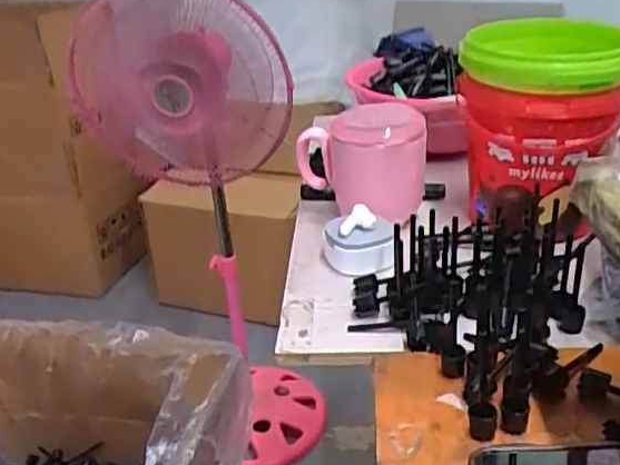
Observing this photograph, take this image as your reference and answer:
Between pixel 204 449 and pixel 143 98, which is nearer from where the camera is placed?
pixel 204 449

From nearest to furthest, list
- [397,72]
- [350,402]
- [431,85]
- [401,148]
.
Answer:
[401,148], [431,85], [397,72], [350,402]

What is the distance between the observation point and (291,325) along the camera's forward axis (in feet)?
1.553

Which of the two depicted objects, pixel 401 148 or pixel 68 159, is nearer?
pixel 401 148

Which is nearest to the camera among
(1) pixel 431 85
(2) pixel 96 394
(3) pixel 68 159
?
(1) pixel 431 85

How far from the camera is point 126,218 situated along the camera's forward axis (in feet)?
6.056

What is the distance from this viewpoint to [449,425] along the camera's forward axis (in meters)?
0.379

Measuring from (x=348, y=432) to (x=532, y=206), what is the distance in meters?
0.956

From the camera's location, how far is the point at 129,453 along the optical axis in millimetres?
1040

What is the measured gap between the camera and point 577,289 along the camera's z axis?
1.487 feet

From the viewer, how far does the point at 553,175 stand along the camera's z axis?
1.697 feet

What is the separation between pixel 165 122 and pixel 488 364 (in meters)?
0.781

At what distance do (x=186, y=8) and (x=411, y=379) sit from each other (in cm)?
79.3

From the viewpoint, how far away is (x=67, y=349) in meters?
0.963

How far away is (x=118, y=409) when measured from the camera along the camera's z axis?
3.354 feet

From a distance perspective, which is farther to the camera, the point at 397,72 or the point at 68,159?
the point at 68,159

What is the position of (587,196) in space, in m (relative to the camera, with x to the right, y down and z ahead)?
(0.136, -0.018, 0.338)

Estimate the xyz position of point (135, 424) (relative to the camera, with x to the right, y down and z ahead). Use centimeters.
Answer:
(-25.2, 27.7, 102.0)

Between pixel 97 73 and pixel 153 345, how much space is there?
1.458 ft

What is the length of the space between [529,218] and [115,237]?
1.515 metres

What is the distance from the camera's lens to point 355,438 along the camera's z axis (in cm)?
136.2

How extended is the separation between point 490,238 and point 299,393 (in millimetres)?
954

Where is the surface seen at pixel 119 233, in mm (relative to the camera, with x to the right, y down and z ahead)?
(-505, 1, 1870)
